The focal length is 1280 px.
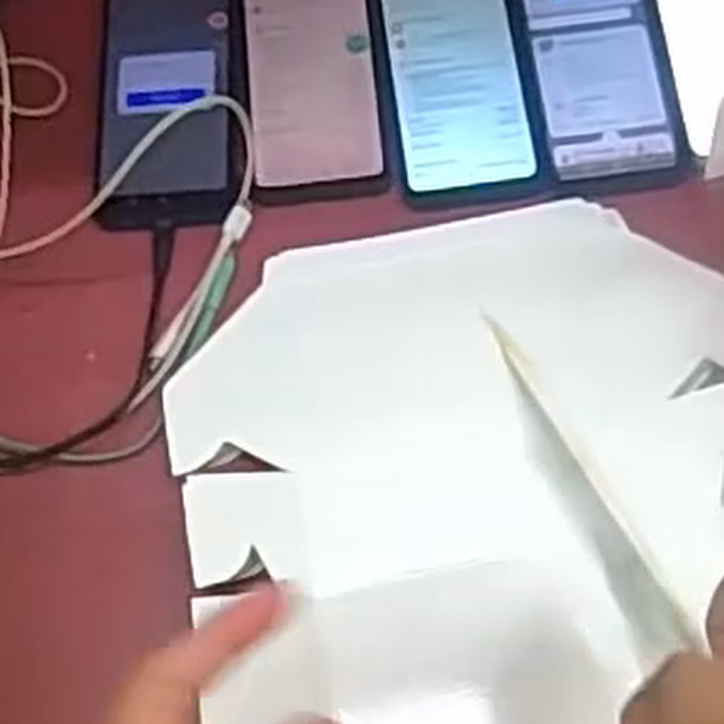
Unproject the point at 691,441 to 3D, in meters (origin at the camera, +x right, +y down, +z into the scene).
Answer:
(0.160, 0.039, 0.608)

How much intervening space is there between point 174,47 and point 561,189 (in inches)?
9.23

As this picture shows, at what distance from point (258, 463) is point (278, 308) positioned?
3.44 inches

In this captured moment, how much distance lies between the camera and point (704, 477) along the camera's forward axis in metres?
0.60

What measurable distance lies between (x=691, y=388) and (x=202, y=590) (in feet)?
0.84

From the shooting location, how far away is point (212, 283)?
2.190 ft

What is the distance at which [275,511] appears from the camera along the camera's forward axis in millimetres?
604

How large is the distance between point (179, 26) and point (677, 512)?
0.39 m

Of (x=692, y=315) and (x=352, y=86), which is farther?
(x=352, y=86)

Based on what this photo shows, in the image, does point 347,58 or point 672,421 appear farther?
point 347,58

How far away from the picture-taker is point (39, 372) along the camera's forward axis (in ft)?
2.12

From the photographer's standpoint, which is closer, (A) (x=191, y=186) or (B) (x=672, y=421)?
(B) (x=672, y=421)

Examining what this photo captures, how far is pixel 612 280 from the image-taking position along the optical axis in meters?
0.65

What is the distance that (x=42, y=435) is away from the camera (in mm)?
640

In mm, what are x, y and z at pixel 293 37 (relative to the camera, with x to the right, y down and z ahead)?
(-38, -183, 736)

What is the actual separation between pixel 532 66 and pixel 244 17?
0.17 m

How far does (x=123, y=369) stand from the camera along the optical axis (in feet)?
2.18

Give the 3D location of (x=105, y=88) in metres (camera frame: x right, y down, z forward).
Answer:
(-0.141, -0.151, 0.728)

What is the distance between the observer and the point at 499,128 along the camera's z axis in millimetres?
697

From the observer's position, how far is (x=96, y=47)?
2.437 feet

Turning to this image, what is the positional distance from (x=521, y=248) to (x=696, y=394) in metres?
0.12
